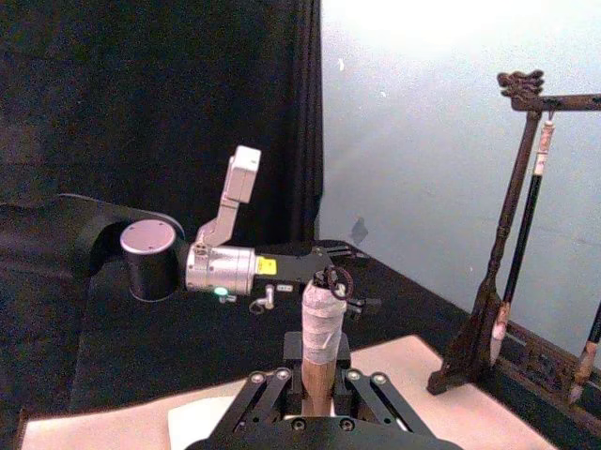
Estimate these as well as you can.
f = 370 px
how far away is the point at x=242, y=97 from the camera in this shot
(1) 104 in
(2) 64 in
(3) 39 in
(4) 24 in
3
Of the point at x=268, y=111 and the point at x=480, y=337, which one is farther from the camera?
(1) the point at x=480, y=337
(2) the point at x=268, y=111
2
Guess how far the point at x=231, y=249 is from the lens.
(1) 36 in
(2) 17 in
2
